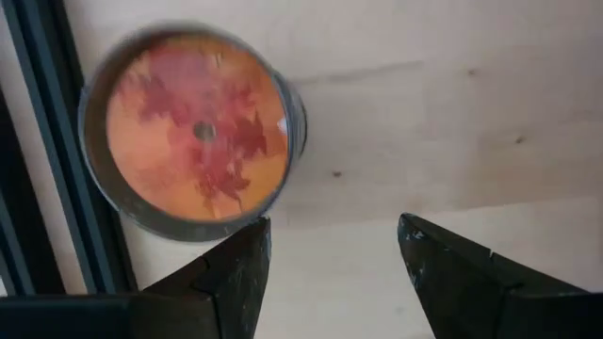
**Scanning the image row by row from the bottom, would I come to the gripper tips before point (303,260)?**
No

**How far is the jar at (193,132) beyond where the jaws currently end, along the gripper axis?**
1.9 cm

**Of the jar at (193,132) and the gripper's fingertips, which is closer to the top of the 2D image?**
The jar at (193,132)

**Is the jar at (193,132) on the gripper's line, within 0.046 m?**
No

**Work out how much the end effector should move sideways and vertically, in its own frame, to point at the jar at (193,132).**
5.3 cm to the left / 3.0 cm up

